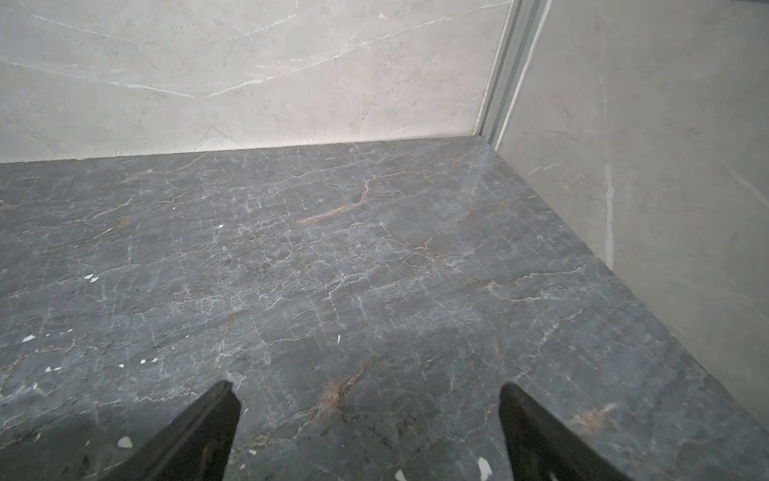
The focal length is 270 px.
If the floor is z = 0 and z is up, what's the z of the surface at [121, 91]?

7.2 cm

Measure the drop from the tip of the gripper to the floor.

8.8 cm

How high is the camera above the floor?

19.0 cm

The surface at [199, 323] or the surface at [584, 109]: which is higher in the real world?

the surface at [584, 109]

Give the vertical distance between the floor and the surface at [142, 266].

0.0 cm

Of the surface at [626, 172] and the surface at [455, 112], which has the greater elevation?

the surface at [626, 172]

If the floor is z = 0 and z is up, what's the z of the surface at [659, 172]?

7.5 cm

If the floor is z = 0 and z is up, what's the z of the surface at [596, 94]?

10.4 cm

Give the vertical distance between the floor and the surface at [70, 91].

7.3 cm

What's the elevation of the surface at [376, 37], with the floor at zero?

12.4 cm

